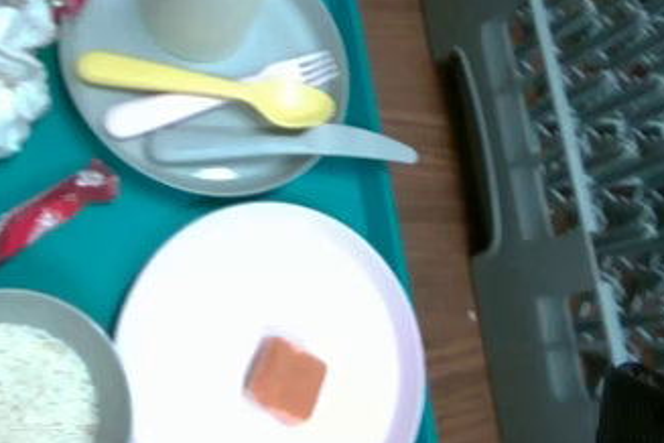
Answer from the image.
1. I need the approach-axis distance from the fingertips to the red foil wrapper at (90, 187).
0.249 m
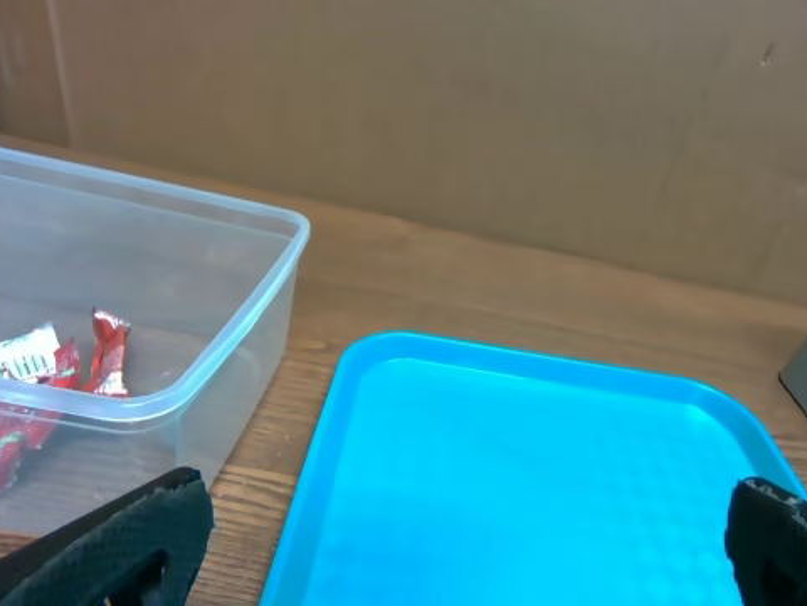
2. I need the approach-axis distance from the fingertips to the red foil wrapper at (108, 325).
0.213 m
